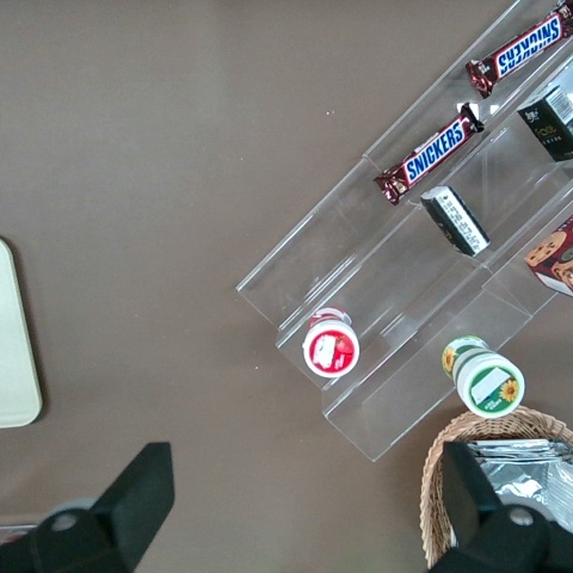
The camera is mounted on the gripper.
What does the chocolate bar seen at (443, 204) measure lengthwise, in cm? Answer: 7.3 cm
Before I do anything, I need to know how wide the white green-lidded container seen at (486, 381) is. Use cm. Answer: 4.8 cm
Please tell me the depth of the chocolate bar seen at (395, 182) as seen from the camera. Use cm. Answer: 50.4 cm
